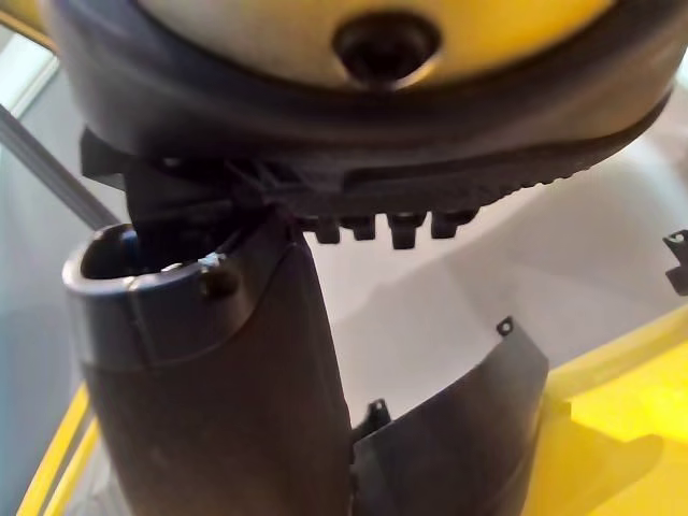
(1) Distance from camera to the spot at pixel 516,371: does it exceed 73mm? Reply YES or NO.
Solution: YES.
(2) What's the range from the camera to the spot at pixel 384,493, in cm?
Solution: ~9.9cm.
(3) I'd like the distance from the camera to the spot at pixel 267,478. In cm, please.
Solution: ~5.8cm.
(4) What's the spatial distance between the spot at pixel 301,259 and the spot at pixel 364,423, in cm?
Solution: ~17.5cm.
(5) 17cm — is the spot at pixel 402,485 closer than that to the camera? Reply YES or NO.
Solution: YES.
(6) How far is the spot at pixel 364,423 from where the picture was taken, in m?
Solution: ~0.209m.
